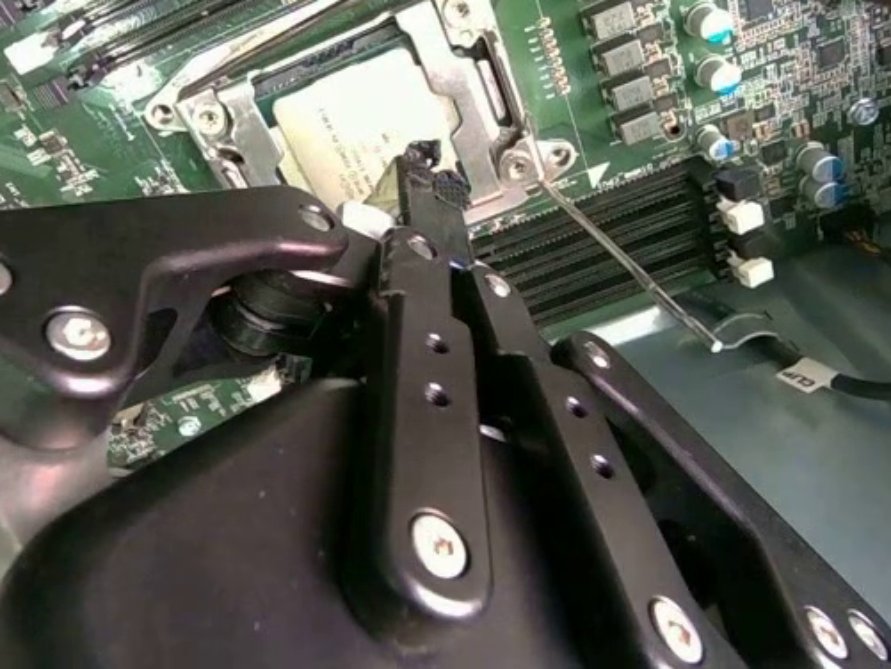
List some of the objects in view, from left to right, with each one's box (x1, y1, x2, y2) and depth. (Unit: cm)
cylindrical capacitor: [685, 2, 734, 43], 17.1 cm
cylindrical capacitor: [695, 55, 742, 94], 17.9 cm
cylindrical capacitor: [695, 125, 734, 165], 19.0 cm
white cable label: [775, 358, 838, 393], 18.6 cm
cylindrical capacitor: [797, 142, 845, 183], 19.3 cm
cylindrical capacitor: [800, 178, 847, 210], 19.7 cm

